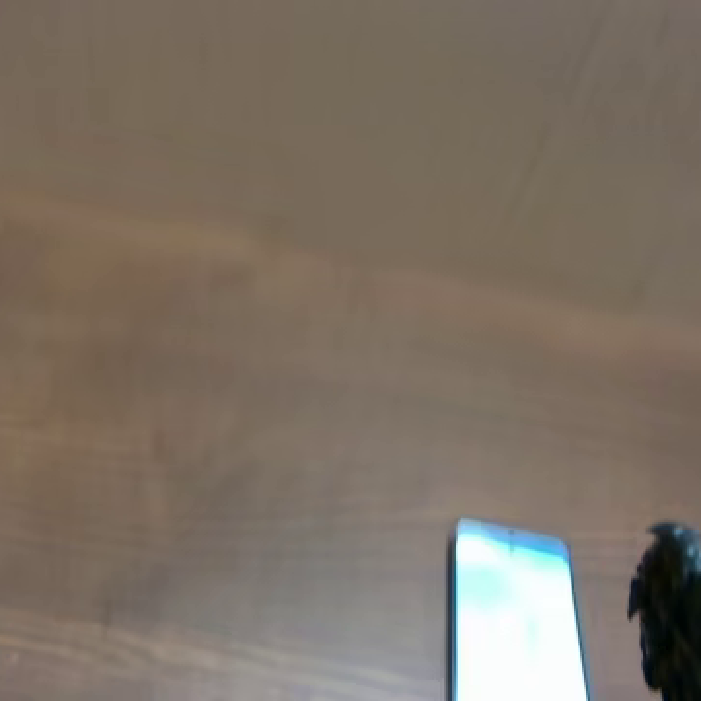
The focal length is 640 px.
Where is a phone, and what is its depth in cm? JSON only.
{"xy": [516, 653], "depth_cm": 34.7}
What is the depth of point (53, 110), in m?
0.546
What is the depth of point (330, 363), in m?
0.497
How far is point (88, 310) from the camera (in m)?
0.499
